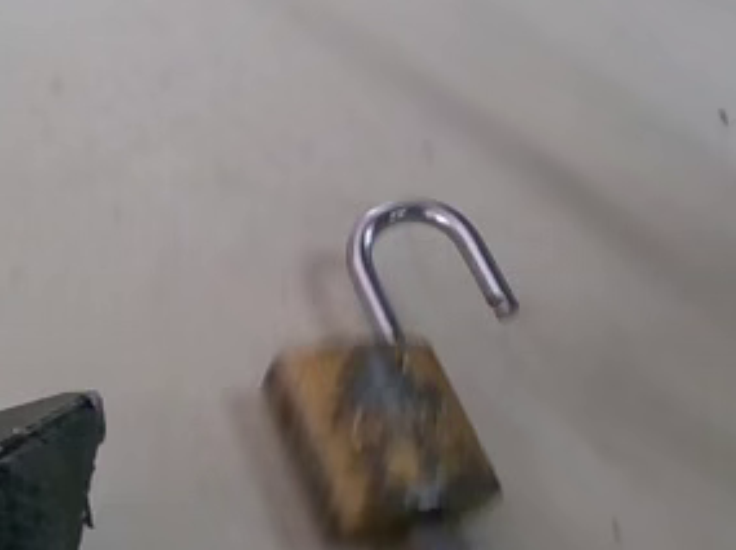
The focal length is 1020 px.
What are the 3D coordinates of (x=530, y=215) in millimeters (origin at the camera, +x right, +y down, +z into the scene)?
(30, -11, 191)

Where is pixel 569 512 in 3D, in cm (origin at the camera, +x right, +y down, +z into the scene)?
(2.9, 3.4, 14.4)

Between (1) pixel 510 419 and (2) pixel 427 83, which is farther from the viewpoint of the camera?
(2) pixel 427 83

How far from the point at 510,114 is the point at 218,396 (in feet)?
0.354

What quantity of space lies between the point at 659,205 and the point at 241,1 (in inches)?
3.81

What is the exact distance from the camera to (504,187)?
193 mm

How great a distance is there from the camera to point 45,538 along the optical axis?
8.3 cm

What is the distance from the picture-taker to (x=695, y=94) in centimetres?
26.9

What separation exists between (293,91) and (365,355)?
6.4 cm

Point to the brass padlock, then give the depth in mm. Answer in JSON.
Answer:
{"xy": [380, 437], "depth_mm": 126}

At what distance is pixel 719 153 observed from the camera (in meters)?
0.252

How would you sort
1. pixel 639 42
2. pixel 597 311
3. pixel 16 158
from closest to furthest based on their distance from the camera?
pixel 16 158 → pixel 597 311 → pixel 639 42

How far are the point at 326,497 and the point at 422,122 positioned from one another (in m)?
0.092

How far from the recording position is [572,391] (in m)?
0.162

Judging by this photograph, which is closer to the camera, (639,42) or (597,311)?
(597,311)

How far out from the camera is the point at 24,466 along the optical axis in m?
0.081

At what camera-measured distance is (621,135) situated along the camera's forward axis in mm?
232

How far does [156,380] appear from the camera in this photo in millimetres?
126
